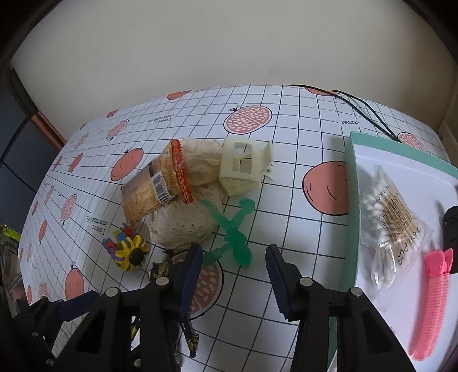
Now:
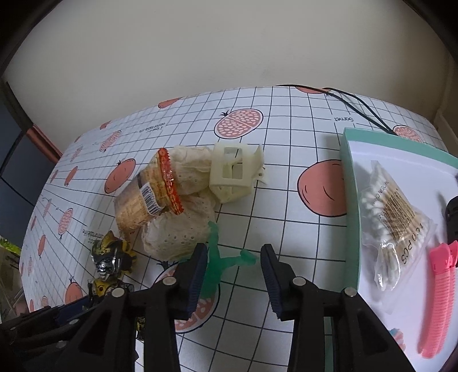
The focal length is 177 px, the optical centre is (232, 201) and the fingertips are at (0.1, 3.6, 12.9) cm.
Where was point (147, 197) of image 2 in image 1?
[158, 186]
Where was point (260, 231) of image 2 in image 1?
[265, 225]
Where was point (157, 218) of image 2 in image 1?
[165, 207]
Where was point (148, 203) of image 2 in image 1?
[158, 191]
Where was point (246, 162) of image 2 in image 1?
[256, 158]
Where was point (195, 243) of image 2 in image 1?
[202, 233]
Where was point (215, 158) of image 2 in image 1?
[225, 152]
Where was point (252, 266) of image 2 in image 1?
[256, 258]
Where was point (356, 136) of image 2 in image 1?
[361, 140]
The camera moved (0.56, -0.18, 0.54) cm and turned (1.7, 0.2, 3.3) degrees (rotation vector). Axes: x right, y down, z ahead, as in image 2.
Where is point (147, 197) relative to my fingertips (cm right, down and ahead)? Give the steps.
In image 1: (158, 186)
Lens distortion: too large to triangulate
Depth by eye: about 11.4 cm
Right of the camera: about -5.9 cm
Down from the camera: about -0.3 cm
Offset = (right, down, depth) - fingertips = (-5.9, -0.3, 11.4) - (0.1, 3.6, 12.9) = (-6.0, -3.9, -1.5) cm
Is that point where the fingertips would close? no
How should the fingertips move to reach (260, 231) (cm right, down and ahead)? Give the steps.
In image 1: (265, 225)
Lens distortion: small
Without the rotation = (265, 225) rotated by (-1.7, -0.2, -3.3) degrees = (266, 228)
Shift in x = 266 - 260 = 6 px, too small to triangulate
Depth by eye: about 13.7 cm
Right of the camera = (x - centre x) * depth / focal length = (260 - 232) * 13.7 / 177 = 2.2 cm
Down from the camera = (y - centre y) * depth / focal length = (231 - 201) * 13.7 / 177 = 2.3 cm
Offset = (right, down, depth) - fingertips = (2.2, 2.3, 13.7) - (0.1, 3.6, 12.9) = (2.1, -1.3, 0.8) cm
Is that point where the fingertips would close? maybe
